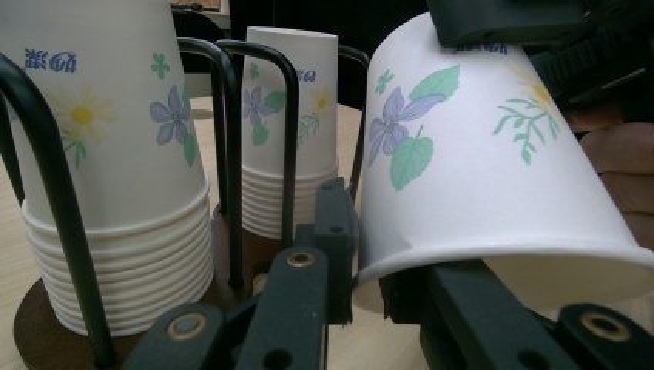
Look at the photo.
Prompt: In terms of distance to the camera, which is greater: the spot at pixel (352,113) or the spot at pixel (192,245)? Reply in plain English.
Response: Between the spot at pixel (352,113) and the spot at pixel (192,245), the object deeper in the scene is the spot at pixel (352,113).

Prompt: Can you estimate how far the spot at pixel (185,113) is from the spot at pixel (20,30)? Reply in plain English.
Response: distance from the spot at pixel (20,30) to the spot at pixel (185,113) is roughly 5.3 cm

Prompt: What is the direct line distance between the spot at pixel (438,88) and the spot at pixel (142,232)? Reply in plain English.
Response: Going straight from the spot at pixel (438,88) to the spot at pixel (142,232) covers 11.7 cm.

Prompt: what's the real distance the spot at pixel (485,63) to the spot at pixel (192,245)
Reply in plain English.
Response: As the crow flies, the spot at pixel (485,63) to the spot at pixel (192,245) is 13.6 cm.

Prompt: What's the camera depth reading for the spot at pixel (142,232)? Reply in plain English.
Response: The scene depth at the spot at pixel (142,232) is 12.9 cm.

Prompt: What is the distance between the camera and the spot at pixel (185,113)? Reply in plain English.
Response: The range from the camera to the spot at pixel (185,113) is 13.7 cm.

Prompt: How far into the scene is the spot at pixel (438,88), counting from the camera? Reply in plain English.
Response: Relative to the camera, the spot at pixel (438,88) sits at a depth of 7.9 cm.

